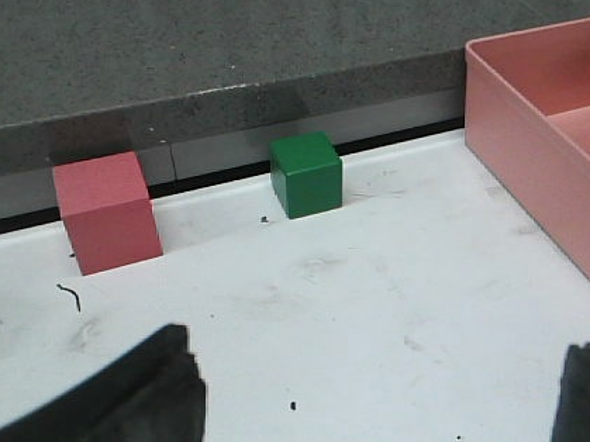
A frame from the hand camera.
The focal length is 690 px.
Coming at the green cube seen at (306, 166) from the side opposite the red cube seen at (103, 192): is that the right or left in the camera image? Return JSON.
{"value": "right"}
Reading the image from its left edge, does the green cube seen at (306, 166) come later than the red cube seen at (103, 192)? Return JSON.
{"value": "yes"}
